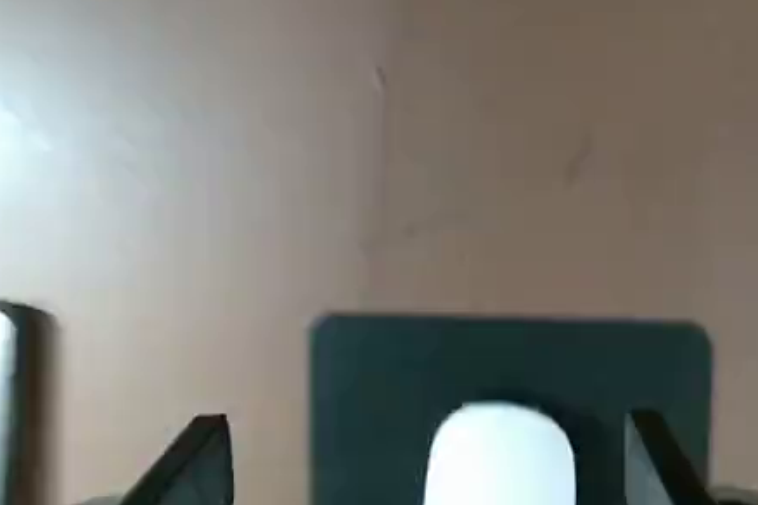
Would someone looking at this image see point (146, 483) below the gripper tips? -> yes
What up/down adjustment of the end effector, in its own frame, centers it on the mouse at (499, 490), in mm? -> 80 mm down
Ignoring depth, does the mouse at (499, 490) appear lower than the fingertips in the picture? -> yes
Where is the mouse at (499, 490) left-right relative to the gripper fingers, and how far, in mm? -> 19 mm to the right
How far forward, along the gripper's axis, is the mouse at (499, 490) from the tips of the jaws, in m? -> 0.099 m
